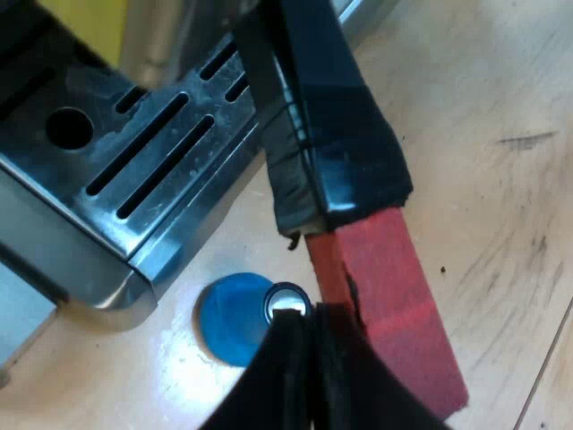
distance the drip tray at [134, 152] and the holder at [340, 152] About 161 mm
Please estimate how far the spot at [79, 360] lies from the blue tamper at [237, 319]. About 79 mm
What depth would a depth sensor at the camera report for the holder at [340, 152]? About 106 mm
Can you see whether the spot at [438, 90] or the blue tamper at [237, 319] is farther from the camera? The spot at [438, 90]
the spot at [262, 358] or the spot at [123, 256] nearer to camera The spot at [262, 358]
Checking: how far is the drip tray at [134, 152] from my camera right now? About 244 mm
how far away is the spot at [79, 360] from the camera in this shot About 268 mm
